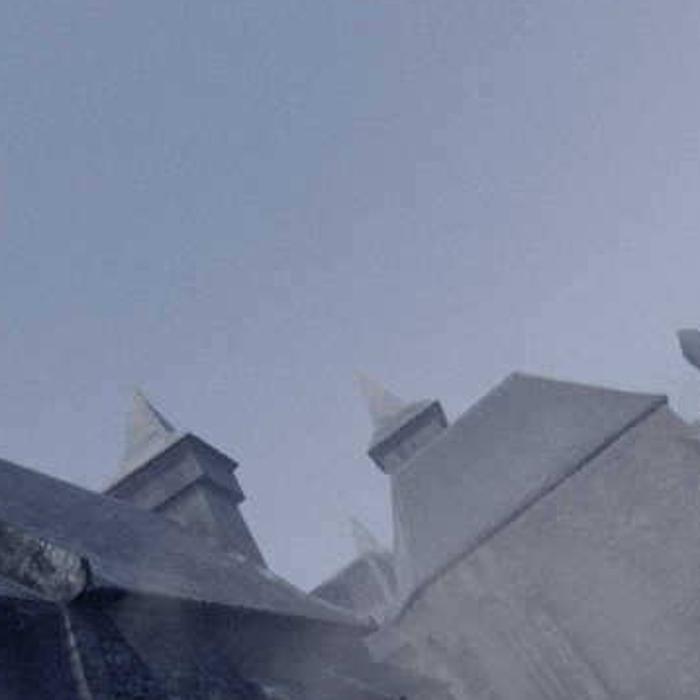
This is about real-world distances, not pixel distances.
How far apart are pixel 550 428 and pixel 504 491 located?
2767mm

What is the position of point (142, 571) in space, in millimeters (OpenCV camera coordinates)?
(-3739, 3895, 11089)

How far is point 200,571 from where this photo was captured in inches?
589

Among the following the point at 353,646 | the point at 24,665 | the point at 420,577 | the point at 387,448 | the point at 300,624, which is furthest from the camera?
the point at 387,448

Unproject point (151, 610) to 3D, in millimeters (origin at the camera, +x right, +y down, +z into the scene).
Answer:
(-2971, 3809, 9299)

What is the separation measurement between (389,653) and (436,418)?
1104cm

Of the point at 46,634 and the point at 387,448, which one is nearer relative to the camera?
the point at 46,634

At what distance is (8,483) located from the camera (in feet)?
41.1

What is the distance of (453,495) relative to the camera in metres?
24.8

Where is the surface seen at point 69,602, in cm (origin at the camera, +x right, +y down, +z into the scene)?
(-353, 314, 771)

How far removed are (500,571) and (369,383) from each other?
1553 centimetres

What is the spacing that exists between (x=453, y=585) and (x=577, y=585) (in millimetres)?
3797

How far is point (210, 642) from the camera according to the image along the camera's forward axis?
10.7 metres

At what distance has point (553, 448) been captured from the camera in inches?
911

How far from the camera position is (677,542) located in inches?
809

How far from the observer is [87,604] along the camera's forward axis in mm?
8014

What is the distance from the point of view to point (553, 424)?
940 inches

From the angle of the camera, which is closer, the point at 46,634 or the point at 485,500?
the point at 46,634

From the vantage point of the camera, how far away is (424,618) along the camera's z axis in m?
23.2

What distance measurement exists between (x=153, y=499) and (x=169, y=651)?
13474 mm

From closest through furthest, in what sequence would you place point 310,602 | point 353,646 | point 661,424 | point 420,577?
1. point 353,646
2. point 310,602
3. point 661,424
4. point 420,577

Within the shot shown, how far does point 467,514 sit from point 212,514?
899 cm
